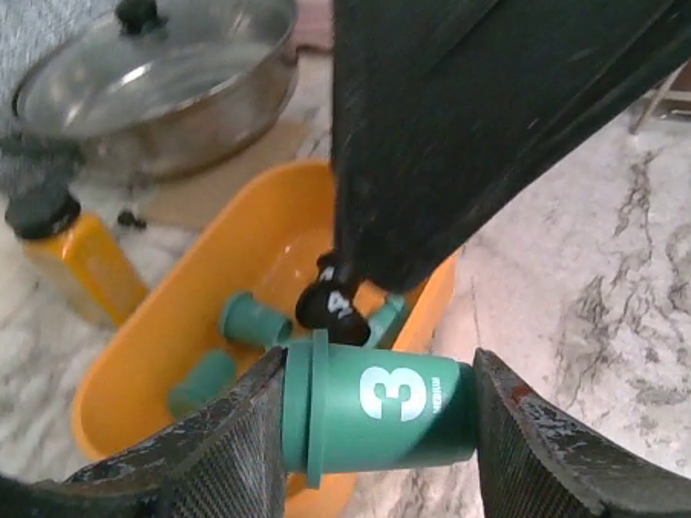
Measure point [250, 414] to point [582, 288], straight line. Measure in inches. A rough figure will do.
About 13 inches

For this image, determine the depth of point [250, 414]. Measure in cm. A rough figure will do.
About 10 centimetres

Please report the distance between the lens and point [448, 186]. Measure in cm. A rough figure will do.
About 9 centimetres

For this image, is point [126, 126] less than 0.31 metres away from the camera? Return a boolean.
False

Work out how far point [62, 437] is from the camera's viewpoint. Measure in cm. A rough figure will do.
About 40 centimetres

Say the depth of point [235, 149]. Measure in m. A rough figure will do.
About 0.55 metres

